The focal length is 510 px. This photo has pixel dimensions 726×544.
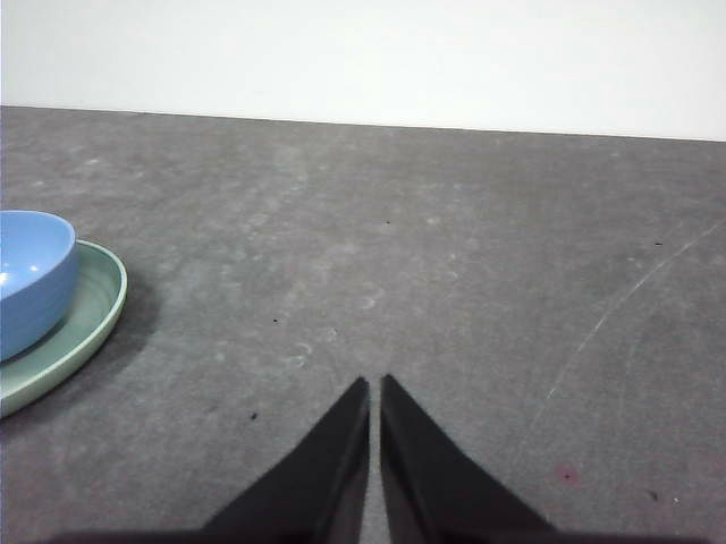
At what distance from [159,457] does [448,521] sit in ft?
0.74

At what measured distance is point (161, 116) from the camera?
2.538ft

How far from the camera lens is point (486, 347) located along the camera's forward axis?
321 millimetres

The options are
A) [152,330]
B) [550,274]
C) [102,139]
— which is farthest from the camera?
[102,139]

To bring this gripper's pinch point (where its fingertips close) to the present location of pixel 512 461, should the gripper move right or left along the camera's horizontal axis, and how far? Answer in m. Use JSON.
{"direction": "right", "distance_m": 0.067}

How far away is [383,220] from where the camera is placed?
472 millimetres

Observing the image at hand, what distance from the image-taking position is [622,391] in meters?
0.29

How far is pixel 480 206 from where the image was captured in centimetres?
49.7

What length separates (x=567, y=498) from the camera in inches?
9.16

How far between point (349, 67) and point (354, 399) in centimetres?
66.2

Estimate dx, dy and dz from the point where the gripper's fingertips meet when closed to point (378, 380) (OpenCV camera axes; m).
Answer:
(0.003, 0.034, 0.173)

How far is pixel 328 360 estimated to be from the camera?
0.31 m

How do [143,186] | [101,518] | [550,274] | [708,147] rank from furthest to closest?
[708,147], [143,186], [550,274], [101,518]

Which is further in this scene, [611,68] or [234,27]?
[234,27]

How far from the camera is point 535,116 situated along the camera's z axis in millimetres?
681

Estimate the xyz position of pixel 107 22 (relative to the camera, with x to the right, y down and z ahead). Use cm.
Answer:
(-37.6, -35.3, 72.8)

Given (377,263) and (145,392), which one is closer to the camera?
(145,392)

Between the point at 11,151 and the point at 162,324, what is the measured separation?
0.47m

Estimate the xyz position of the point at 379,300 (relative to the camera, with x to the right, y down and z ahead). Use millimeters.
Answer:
(5, 22, 364)

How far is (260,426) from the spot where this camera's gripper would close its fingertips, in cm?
16.4

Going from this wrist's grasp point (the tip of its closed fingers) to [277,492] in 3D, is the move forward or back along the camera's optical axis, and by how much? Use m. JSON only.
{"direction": "back", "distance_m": 0.048}

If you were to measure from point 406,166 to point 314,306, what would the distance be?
28.7cm

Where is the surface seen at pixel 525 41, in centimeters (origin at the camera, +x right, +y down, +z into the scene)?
(19.0, -28.4, 63.7)

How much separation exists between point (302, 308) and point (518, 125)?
18.60 inches

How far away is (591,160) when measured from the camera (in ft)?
1.95

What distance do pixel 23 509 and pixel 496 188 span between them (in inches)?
18.05
